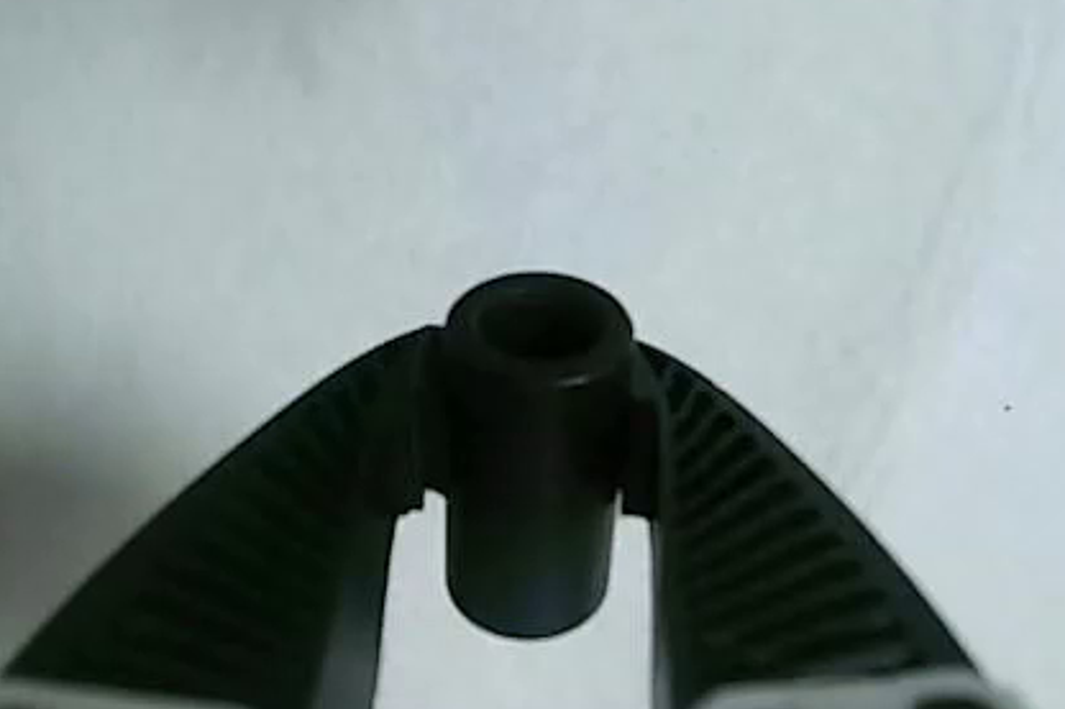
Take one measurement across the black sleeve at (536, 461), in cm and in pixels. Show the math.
Real span ≈ 4.7 cm
Edge pixels: (526, 639), (548, 274)
Span in the image = √((548 - 526)² + (639 - 274)²) = 366 px
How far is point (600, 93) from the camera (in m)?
0.218
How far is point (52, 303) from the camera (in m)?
0.216
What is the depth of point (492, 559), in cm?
13.9
